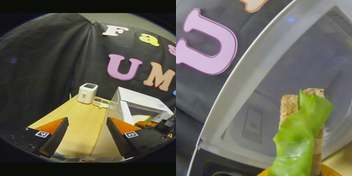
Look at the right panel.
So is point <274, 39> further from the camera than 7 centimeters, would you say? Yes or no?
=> Yes.
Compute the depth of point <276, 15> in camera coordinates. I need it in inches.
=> 18.1 inches.
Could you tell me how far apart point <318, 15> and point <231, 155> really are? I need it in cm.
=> 24.6 centimeters.
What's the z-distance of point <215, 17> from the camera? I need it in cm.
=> 46.8 centimeters.
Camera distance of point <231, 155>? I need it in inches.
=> 8.1 inches.
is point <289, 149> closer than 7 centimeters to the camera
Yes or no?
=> No.
